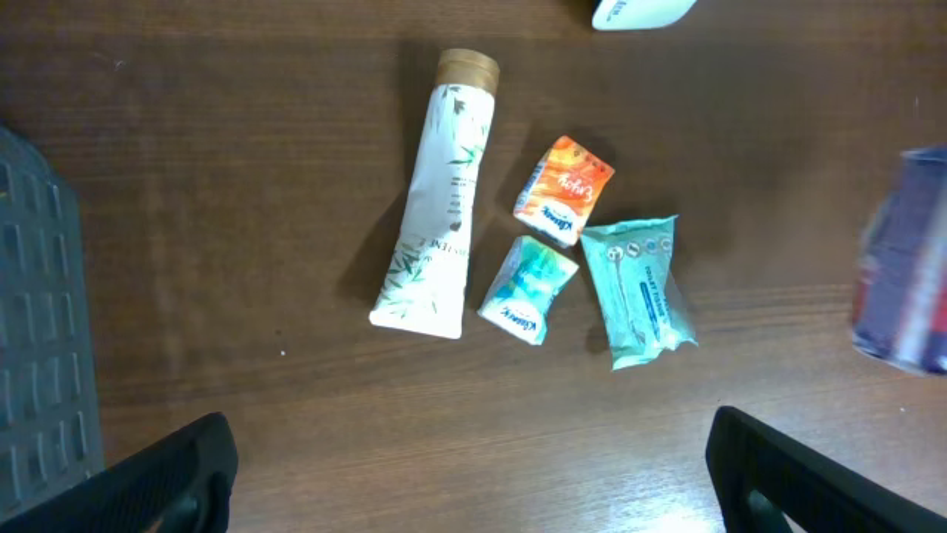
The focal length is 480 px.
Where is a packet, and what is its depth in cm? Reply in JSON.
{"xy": [537, 271], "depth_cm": 36.6}
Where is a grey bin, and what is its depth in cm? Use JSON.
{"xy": [51, 431], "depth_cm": 26.3}
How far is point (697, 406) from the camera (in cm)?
43.0
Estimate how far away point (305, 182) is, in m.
0.367
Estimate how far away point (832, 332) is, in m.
0.466
